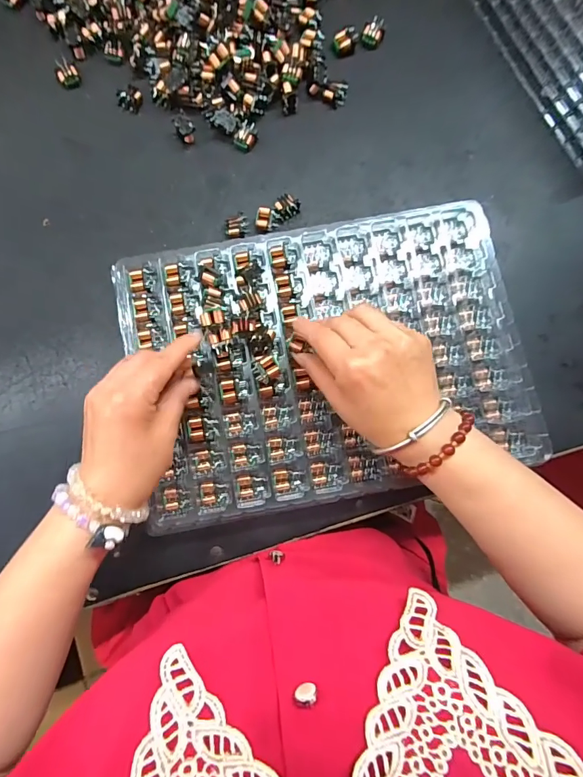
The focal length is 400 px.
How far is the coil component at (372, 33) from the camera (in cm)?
41.0
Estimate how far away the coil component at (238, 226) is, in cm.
38.3
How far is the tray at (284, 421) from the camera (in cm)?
34.1
